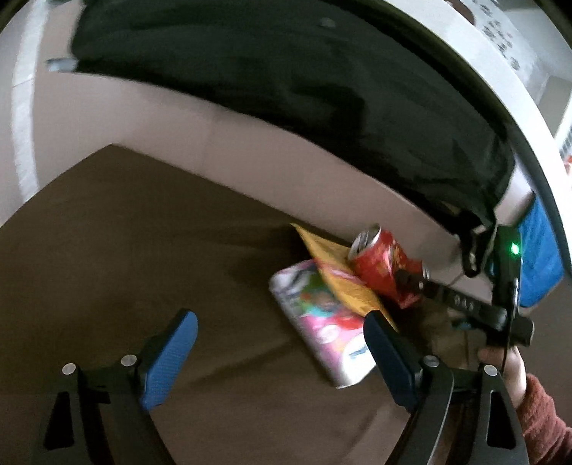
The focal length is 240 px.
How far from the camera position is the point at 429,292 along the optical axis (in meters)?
0.185

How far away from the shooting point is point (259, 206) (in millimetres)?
283

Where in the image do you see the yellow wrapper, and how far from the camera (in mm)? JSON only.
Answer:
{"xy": [339, 286], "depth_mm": 189}

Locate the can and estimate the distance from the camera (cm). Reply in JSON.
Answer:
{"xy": [382, 266], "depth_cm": 22.8}

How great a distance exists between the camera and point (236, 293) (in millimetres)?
184

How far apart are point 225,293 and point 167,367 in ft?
0.357

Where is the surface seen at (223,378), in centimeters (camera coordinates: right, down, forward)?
(-4.1, 9.6, 12.9)

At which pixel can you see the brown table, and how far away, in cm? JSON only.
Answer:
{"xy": [126, 237], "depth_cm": 17.0}

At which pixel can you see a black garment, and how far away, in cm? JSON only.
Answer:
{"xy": [279, 84], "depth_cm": 19.4}

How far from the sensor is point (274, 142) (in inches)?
9.95

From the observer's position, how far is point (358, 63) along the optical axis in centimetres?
17.4

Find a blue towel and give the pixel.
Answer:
(538,263)

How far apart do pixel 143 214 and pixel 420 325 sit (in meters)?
0.348

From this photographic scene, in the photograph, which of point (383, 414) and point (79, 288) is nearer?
point (79, 288)

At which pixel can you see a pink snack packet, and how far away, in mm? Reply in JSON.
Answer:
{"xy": [325, 327], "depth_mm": 169}

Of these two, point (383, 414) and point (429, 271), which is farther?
point (429, 271)

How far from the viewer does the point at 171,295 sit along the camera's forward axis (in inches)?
6.17

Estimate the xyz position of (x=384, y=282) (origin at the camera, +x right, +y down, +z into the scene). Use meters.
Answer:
(0.103, 0.051, 0.227)

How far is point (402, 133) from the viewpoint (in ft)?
0.689

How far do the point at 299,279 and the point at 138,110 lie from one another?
0.959 feet

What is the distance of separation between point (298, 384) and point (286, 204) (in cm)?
21.0

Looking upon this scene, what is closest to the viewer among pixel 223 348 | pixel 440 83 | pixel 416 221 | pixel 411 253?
pixel 223 348

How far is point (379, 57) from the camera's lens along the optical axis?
0.551 ft
